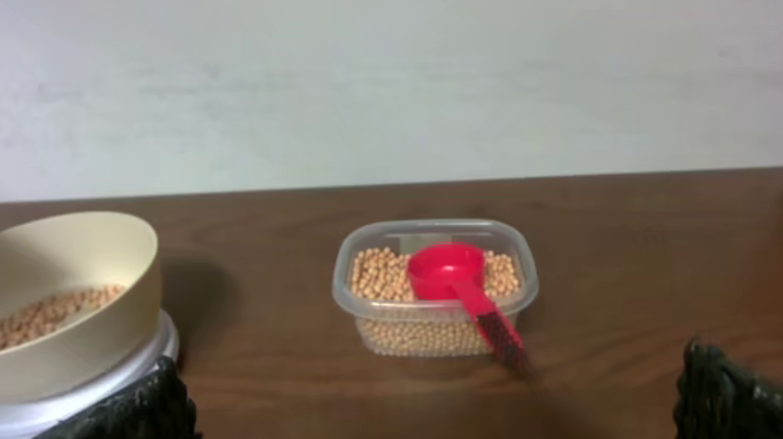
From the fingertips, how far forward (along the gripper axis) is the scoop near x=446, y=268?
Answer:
Around 0.300 m forward.
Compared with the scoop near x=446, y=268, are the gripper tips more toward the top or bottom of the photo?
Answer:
The gripper tips are closer to the bottom edge than the scoop near x=446, y=268.
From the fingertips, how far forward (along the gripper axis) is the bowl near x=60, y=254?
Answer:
Around 0.292 m forward.
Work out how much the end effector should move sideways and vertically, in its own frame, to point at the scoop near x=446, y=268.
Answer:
It's 0.018 m right and 0.135 m down in the gripper's frame.
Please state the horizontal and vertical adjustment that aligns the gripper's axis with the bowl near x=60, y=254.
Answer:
In the gripper's own frame, pointing the fingers straight at the bowl near x=60, y=254 calls for a shift of 0.308 m left and 0.119 m down.
